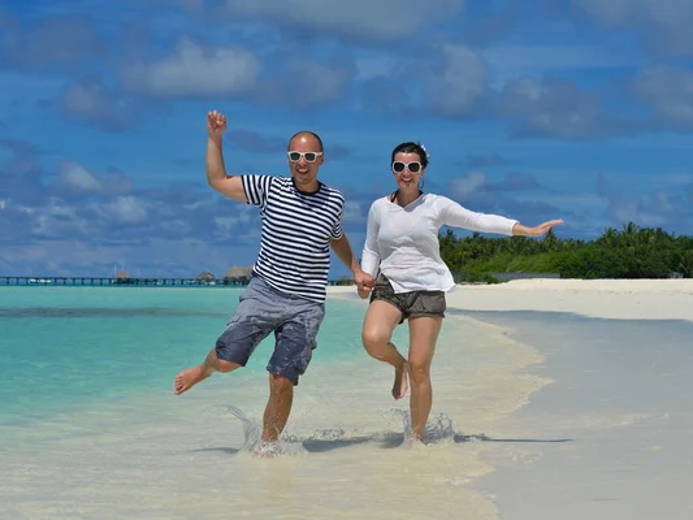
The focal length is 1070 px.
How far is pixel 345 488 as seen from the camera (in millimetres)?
5777

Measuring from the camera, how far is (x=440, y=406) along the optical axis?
9.59 meters

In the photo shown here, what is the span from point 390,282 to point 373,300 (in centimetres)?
22

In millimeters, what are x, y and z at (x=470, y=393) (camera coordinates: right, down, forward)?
(1229, 1326, 10649)

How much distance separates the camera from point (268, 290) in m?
6.61

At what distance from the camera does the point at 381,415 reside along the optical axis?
9299mm

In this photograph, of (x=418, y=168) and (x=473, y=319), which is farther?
(x=473, y=319)

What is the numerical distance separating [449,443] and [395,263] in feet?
4.20

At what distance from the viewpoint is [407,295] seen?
680cm

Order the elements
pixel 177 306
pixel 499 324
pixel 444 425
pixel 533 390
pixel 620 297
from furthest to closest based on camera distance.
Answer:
pixel 177 306, pixel 620 297, pixel 499 324, pixel 533 390, pixel 444 425

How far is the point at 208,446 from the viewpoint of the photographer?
762cm

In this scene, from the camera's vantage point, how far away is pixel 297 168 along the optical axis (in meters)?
6.47

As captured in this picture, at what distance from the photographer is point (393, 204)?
683 cm

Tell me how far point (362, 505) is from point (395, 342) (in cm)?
1660

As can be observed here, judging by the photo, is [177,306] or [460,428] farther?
[177,306]

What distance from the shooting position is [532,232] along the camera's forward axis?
6735 mm

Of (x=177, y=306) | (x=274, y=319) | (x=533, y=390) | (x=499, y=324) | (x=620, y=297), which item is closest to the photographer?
(x=274, y=319)

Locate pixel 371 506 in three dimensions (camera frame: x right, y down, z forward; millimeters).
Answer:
(122, 1218, 5290)

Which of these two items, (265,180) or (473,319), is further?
(473,319)

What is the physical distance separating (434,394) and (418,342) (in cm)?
396

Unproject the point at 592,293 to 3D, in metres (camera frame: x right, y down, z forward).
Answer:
(13.20, 1.78, 57.53)

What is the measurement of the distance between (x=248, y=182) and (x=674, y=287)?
54978mm

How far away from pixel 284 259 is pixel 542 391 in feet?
14.9
